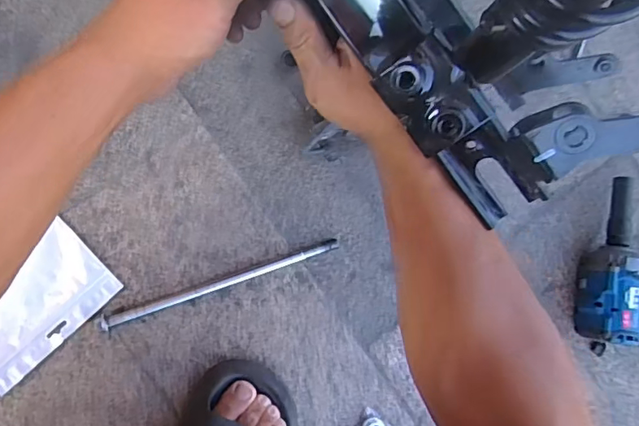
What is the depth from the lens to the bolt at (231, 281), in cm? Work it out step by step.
Edge pixels: (98, 325), (338, 244)
Physical size across the view ~ 27.1 cm
Size in pixels = sqrt((338 - 98)**2 + (325 - 244)**2) = 253 px
Focal length ~ 520 px
Distance = focal length * physical size / size in pixels = 520 * 27.1 / 253 = 55.7 cm
